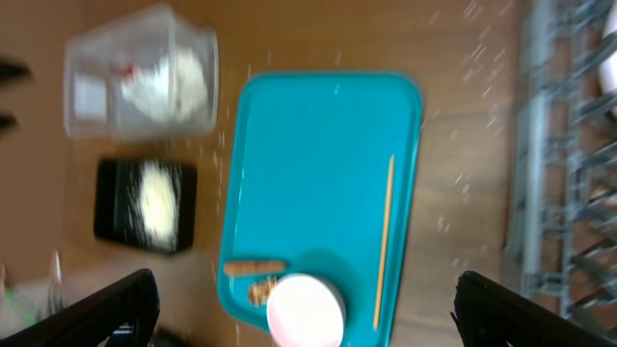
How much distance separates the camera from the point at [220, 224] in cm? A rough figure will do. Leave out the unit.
57
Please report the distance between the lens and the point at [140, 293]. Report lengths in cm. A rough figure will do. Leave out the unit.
9
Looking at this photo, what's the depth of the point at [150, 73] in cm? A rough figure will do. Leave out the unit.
63
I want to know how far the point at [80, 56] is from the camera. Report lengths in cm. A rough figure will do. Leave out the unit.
65
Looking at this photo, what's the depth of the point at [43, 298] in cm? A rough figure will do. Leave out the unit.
83
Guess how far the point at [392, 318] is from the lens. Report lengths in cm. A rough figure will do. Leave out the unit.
43
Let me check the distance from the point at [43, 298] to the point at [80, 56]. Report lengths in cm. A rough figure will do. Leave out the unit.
65
